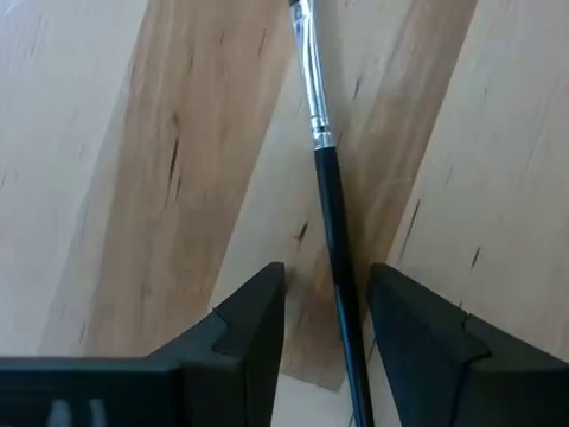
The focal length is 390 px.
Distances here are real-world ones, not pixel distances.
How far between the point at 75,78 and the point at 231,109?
4.1cm

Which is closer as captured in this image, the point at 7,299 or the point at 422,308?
the point at 422,308

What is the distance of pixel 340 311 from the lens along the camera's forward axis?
3.80 inches

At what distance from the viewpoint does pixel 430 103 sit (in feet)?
0.309

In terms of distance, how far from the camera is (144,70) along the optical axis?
9.8 centimetres

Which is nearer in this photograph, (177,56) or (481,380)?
(481,380)

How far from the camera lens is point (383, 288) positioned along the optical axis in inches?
3.55

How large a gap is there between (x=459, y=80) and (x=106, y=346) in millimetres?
114

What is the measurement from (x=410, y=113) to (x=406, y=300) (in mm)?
46

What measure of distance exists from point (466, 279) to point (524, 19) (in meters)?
0.066

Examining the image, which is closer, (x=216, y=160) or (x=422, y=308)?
(x=422, y=308)

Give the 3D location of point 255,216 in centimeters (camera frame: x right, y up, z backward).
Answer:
(-0.7, -0.1, -9.8)

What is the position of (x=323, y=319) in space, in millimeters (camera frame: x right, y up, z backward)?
(10, -27, -99)

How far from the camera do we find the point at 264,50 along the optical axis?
9.6 cm

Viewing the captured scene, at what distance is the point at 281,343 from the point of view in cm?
9.4

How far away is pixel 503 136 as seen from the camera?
9.3 centimetres

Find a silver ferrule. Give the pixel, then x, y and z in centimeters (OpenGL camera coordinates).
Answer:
(313, 81), at (0.7, 3.2, -9.4)

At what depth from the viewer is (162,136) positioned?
0.324 ft
